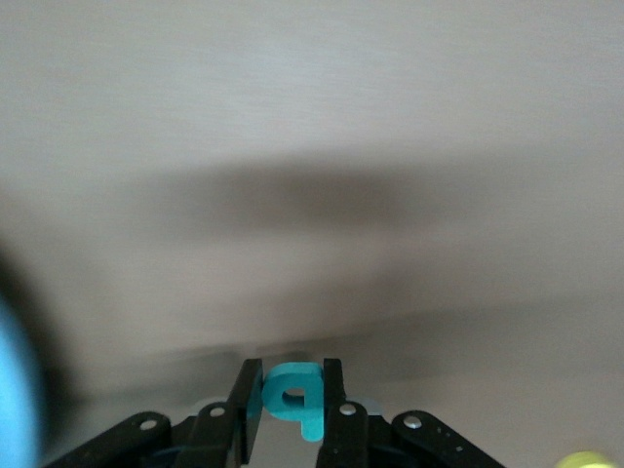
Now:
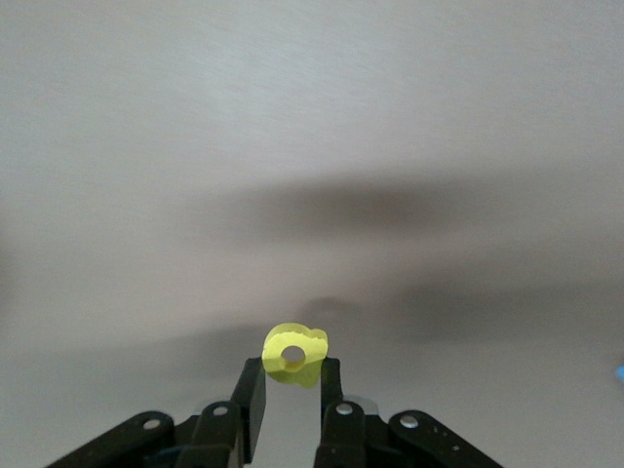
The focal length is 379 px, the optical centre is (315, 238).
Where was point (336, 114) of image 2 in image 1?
[555, 221]
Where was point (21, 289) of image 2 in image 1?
hidden
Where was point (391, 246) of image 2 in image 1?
[596, 362]
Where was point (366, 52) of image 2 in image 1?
[599, 152]
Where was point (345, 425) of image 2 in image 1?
on the gripper
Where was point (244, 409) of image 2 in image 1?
on the gripper
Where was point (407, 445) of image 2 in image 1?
on the gripper
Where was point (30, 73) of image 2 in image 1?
[187, 170]
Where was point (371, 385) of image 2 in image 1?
out of view
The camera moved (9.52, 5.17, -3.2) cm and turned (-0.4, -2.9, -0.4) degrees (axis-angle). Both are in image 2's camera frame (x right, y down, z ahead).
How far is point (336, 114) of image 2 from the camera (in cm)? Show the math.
Match in image 1: (555, 221)
Lens distortion: small
With the camera's turn undone = (555, 221) rotated by (0.4, 2.9, 0.4) degrees = (583, 220)
Shift in x = 583 − 336 = 247 px
Pixels from centre = 583 − 315 = 268 px
Depth = (focal length × move right − pixels from centre × move ahead) / shift = (379 × 9.52 − 268 × (-3.2)) / 247 = (3608.08 − (-857.6)) / 247 = 4465.68 / 247 = 18.1 cm
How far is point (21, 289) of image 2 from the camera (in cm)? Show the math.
Match in image 1: hidden, so can't triangulate
Estimated depth ≈ 20.9 cm
